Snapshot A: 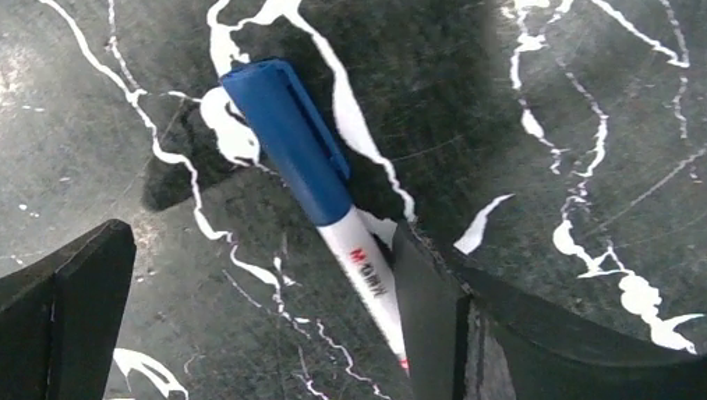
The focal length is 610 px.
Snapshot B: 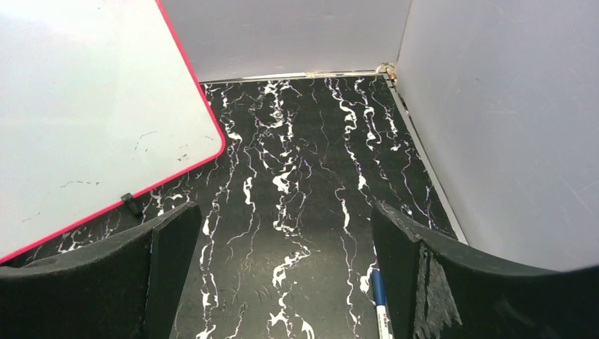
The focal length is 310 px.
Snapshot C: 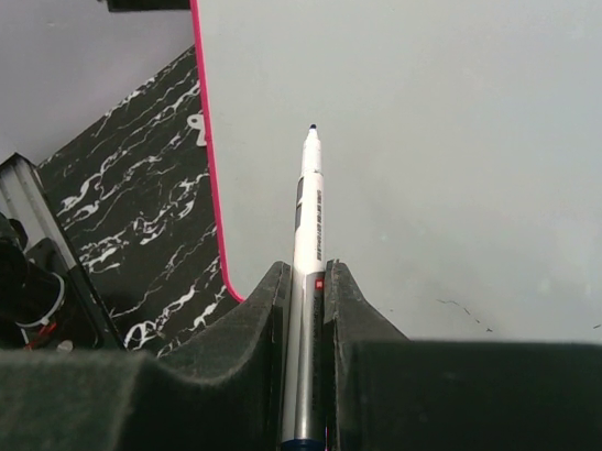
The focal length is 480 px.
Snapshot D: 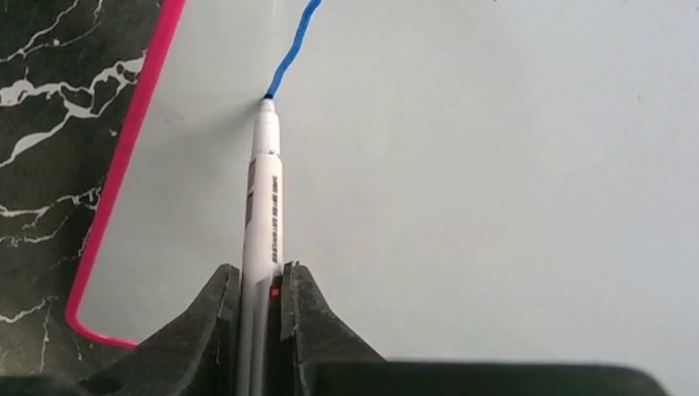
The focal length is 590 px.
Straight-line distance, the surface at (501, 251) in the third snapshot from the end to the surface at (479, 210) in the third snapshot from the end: 2.3 inches.
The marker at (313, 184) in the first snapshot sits 5.5 inches from the camera.
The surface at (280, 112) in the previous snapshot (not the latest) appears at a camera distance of 12.9 inches.
